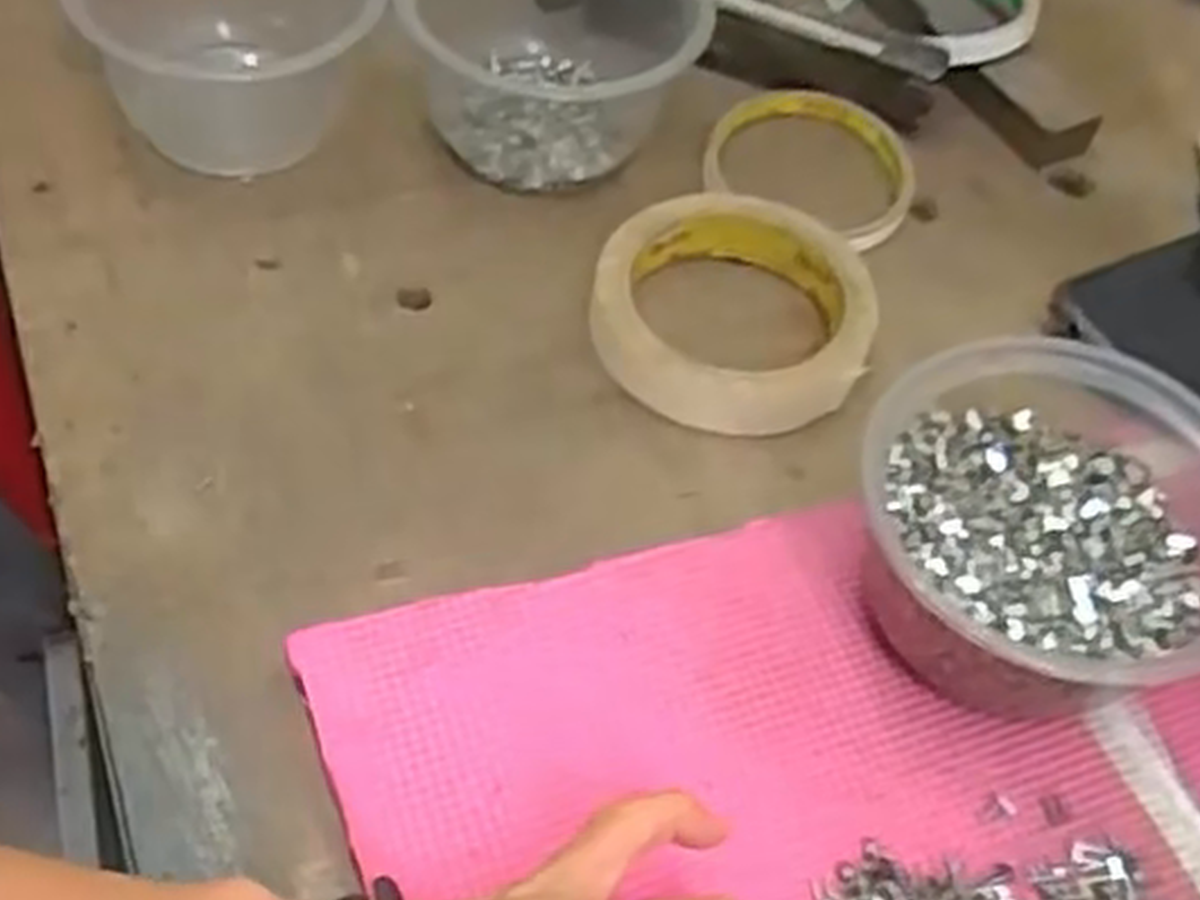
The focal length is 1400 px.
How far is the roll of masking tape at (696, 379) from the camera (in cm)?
50.0
